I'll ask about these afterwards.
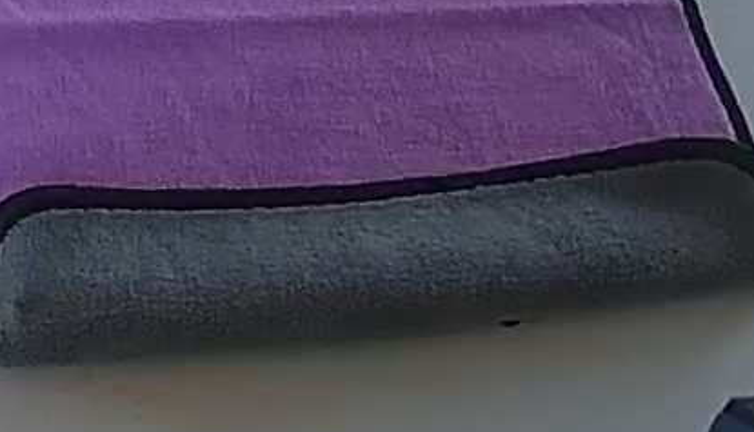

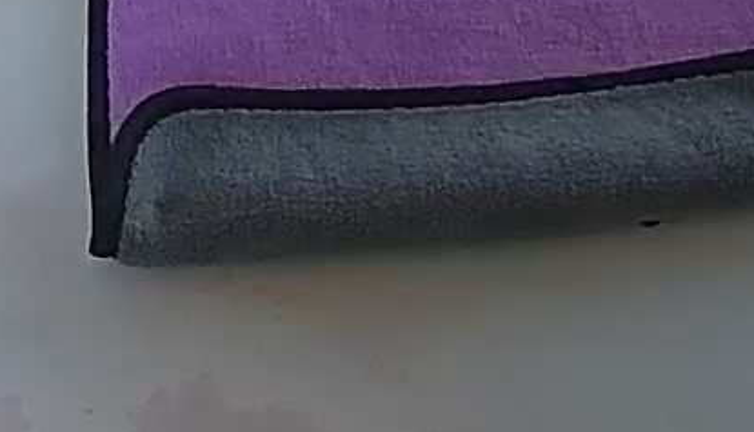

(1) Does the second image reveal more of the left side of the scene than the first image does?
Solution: Yes
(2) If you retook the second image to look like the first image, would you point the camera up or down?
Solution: Up
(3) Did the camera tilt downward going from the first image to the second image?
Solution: Yes
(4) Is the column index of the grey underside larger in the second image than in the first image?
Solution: Yes
